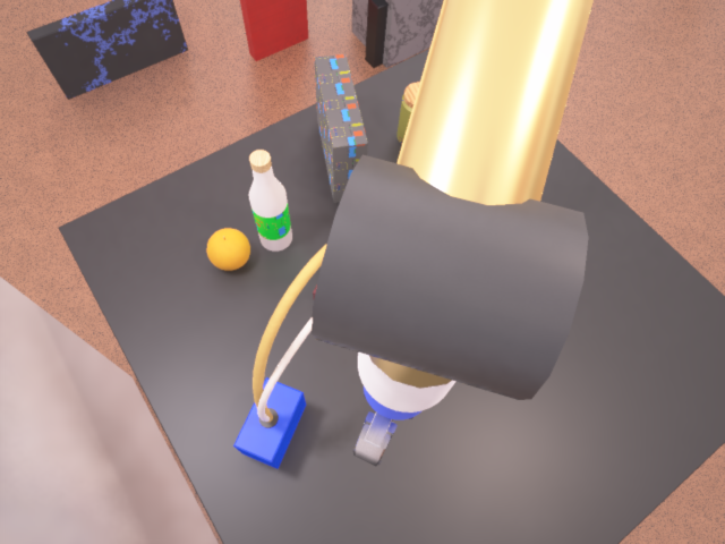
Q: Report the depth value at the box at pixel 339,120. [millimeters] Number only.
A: 901
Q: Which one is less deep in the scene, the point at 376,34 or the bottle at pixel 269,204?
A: bottle at pixel 269,204
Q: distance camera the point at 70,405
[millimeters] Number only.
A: 958
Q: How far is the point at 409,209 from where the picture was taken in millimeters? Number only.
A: 214
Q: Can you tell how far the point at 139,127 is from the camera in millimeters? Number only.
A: 2080
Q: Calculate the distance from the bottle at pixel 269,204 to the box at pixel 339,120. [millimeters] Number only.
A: 197
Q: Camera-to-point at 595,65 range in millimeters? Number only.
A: 2344
